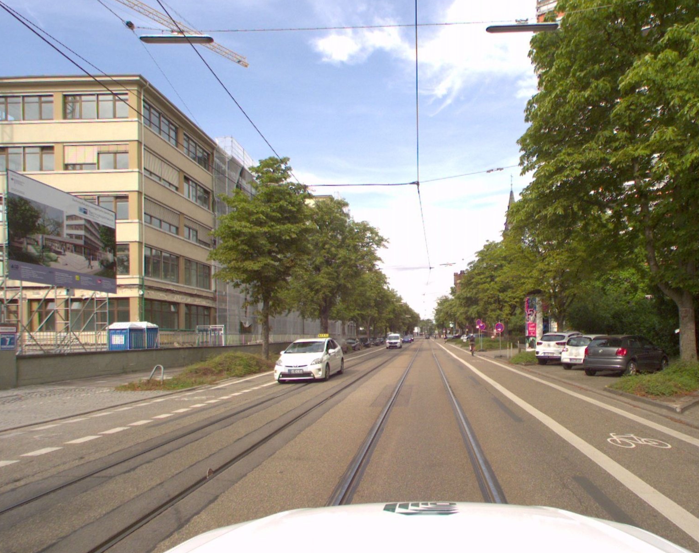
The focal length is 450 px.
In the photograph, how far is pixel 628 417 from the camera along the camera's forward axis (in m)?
7.31

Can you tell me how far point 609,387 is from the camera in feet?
34.2

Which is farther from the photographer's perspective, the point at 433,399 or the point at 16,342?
the point at 16,342

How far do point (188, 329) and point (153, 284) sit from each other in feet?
35.8

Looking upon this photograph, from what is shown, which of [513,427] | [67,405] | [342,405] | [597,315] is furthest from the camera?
[597,315]

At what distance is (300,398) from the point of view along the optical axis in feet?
36.3

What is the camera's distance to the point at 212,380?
17585 millimetres

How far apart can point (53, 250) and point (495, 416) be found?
55.9 feet

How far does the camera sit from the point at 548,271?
25.7 m

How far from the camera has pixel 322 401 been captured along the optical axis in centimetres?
1045

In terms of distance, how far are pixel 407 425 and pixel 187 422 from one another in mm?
4086

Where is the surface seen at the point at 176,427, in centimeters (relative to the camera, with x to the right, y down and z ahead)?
(-289, 257, 785)

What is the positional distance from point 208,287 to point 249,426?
42.3 meters

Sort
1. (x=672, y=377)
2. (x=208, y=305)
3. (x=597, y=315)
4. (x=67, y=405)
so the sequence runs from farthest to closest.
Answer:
(x=208, y=305) → (x=597, y=315) → (x=67, y=405) → (x=672, y=377)

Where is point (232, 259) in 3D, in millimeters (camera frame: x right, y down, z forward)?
(-5543, -708, 23335)

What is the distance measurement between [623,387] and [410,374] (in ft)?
27.4

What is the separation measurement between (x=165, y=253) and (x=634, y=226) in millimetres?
36709

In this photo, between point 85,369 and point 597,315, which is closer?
point 85,369

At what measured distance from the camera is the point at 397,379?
49.7ft

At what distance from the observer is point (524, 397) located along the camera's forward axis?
9.95m

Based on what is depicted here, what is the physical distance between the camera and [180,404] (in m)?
11.3

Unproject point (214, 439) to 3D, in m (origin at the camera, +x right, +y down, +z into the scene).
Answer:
(-2.01, 2.45, 6.86)

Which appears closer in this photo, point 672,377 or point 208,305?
point 672,377
